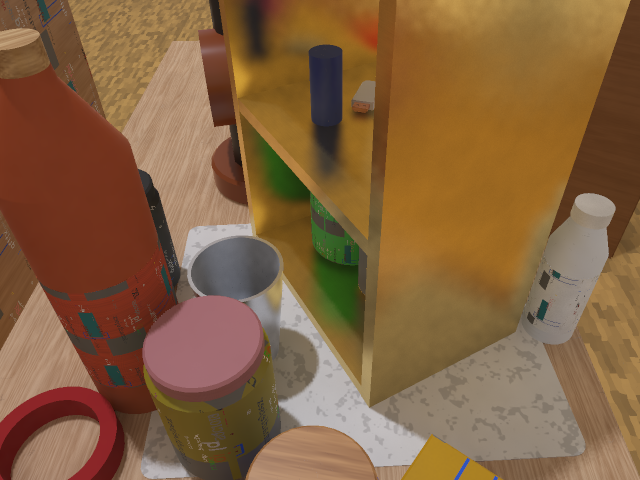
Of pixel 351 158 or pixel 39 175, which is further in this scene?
pixel 351 158

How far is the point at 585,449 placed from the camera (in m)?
0.438

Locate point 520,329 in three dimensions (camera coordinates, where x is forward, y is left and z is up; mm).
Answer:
(527, -195, -87)

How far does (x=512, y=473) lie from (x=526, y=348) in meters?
0.126

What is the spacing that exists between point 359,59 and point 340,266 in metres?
0.213

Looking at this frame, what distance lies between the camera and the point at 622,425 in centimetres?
144.9

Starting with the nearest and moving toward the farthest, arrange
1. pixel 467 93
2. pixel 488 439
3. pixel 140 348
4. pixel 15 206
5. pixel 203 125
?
pixel 467 93 → pixel 15 206 → pixel 140 348 → pixel 488 439 → pixel 203 125

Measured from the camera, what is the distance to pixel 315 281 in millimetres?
563

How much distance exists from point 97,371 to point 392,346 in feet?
0.771

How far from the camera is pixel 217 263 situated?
0.480m

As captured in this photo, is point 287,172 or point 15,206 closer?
point 15,206

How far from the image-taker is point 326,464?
0.331 metres

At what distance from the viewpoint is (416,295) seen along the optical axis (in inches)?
15.63

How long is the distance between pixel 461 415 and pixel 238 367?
0.707 ft

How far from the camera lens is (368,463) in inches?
13.02

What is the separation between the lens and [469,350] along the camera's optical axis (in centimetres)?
49.9

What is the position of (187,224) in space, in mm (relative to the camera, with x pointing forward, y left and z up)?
(659, 161, 19)
